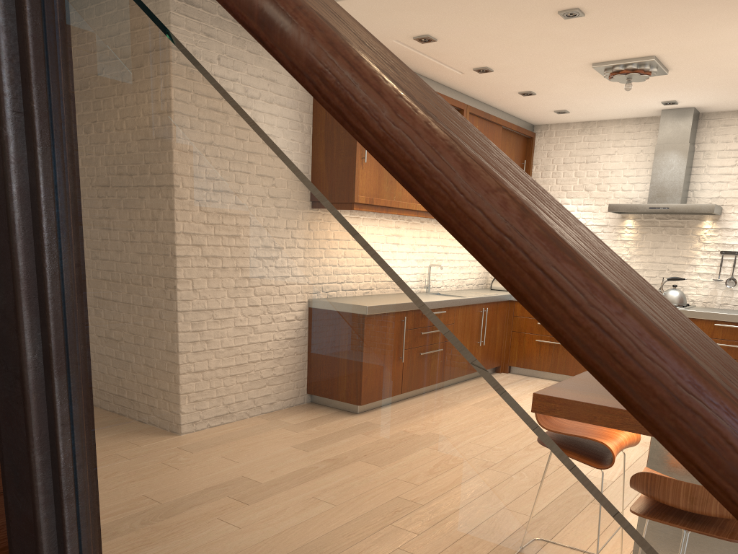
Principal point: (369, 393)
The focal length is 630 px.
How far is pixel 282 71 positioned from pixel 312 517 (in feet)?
16.0

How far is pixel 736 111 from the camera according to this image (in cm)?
609

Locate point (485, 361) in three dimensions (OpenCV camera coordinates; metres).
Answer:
(1.28, -0.37, 6.92)

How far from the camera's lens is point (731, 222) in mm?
6261

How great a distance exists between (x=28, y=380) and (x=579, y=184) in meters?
7.31

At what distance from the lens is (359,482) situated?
489mm

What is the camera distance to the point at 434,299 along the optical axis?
5924 mm

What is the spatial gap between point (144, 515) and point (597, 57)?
5.12 m

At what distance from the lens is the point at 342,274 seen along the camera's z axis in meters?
0.47

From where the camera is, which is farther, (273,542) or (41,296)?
(41,296)

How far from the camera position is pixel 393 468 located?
466mm

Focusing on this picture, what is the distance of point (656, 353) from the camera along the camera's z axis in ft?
1.00

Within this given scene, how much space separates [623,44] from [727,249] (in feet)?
9.47

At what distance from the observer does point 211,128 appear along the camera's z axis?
1.72 feet

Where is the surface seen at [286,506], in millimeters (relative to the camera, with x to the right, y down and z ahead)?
(-71, 97, 544)

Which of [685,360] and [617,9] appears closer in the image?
[685,360]

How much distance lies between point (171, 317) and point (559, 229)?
38 cm

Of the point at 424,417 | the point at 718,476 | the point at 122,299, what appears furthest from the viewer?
the point at 122,299

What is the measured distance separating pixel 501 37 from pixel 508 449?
468cm

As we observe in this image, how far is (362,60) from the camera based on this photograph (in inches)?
15.1

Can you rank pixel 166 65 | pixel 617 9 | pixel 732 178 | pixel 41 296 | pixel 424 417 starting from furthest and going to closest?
pixel 732 178, pixel 617 9, pixel 41 296, pixel 166 65, pixel 424 417

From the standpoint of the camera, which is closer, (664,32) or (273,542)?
(273,542)

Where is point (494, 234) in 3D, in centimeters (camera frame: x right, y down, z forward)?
(7, -9, 34)
